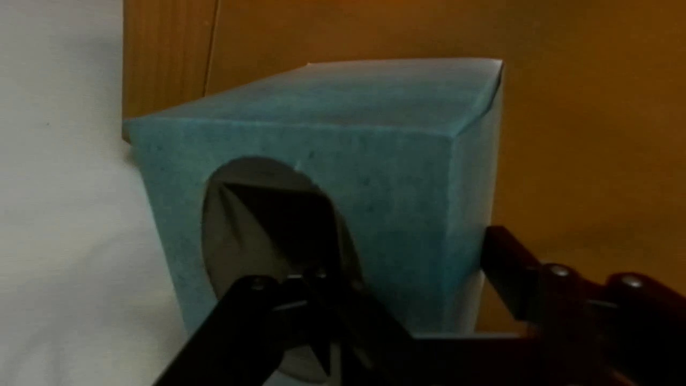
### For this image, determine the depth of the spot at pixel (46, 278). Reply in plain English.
The image puts the spot at pixel (46, 278) at a depth of 0.255 meters.

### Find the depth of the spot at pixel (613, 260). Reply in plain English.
The spot at pixel (613, 260) sits 0.210 meters from the camera.

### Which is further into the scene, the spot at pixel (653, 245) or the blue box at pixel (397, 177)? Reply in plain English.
Ranking the spot at pixel (653, 245) and the blue box at pixel (397, 177) by depth, the farther comes out as the spot at pixel (653, 245).

